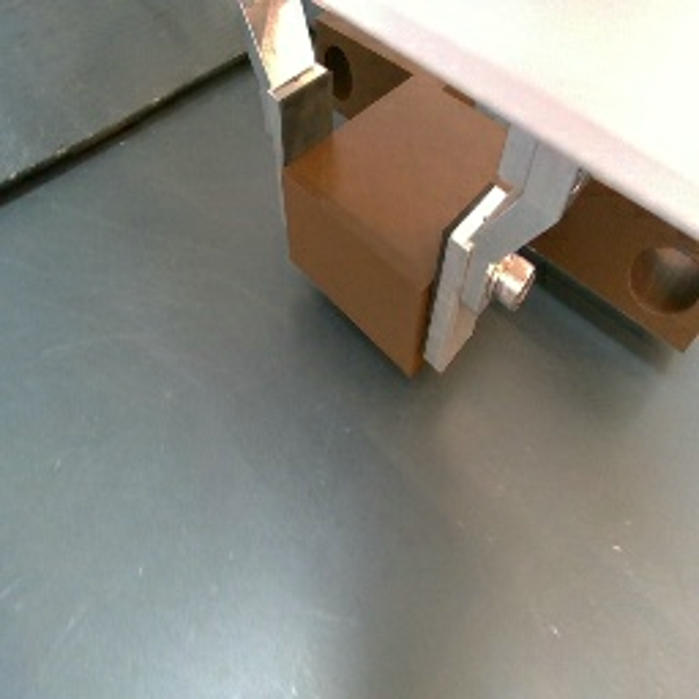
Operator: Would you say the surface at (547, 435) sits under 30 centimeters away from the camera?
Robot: Yep.
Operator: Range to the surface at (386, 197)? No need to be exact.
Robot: Roughly 0.15 meters.
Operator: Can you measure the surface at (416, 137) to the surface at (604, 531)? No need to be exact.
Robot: About 0.12 meters apart.
